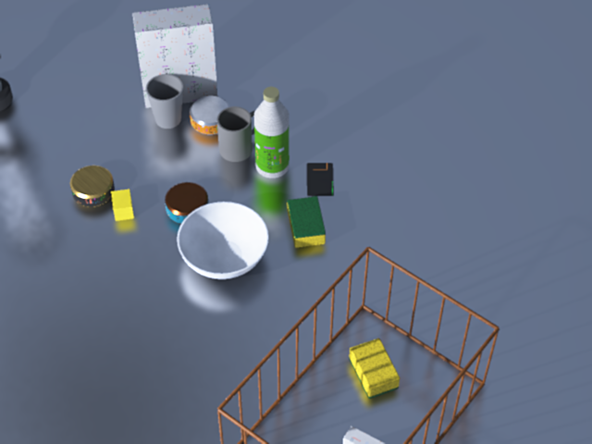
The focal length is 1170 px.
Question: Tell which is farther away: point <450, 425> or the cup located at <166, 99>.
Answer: The cup located at <166, 99>

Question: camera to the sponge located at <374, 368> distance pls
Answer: 2.06 metres

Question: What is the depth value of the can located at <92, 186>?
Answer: 2.31 metres

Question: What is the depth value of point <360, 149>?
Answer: 2.42 metres

